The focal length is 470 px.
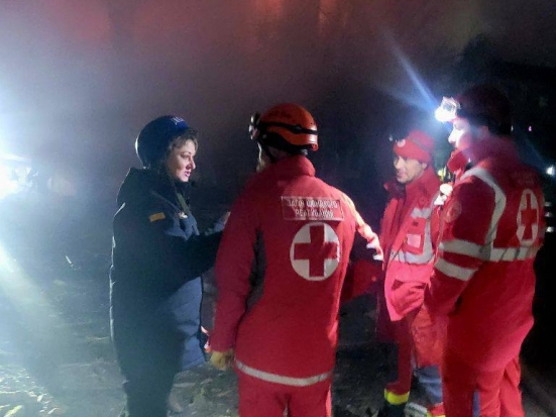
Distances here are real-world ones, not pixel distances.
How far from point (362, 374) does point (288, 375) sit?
2728 mm

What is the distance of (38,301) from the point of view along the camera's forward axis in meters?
7.02

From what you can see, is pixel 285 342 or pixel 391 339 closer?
pixel 285 342

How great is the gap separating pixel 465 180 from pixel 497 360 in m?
0.98

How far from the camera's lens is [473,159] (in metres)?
2.60

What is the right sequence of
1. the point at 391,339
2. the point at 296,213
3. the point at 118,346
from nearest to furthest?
the point at 296,213 → the point at 118,346 → the point at 391,339

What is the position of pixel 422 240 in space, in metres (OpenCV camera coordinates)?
(1.01, 0.22, 3.26)

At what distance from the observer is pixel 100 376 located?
4772 millimetres

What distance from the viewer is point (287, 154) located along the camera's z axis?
90.2 inches

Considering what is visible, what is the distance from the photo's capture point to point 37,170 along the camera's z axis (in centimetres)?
1716

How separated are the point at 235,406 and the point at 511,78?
28.0 m

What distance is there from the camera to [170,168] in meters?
2.66

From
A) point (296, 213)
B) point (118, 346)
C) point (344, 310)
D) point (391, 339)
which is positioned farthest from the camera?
point (344, 310)

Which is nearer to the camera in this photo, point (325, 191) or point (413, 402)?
point (325, 191)

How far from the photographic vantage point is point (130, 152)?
2014 centimetres

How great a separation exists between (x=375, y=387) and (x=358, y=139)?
74.9 feet

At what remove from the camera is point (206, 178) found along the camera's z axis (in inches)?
916

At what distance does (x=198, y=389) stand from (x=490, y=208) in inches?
126

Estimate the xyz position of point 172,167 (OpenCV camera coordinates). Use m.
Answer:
(-0.59, -0.23, 2.66)

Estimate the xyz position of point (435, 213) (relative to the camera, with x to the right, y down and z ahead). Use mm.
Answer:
(1092, 35, 3242)

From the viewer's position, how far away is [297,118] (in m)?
2.25

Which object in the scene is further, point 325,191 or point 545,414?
point 545,414

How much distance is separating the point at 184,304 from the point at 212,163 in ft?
68.3
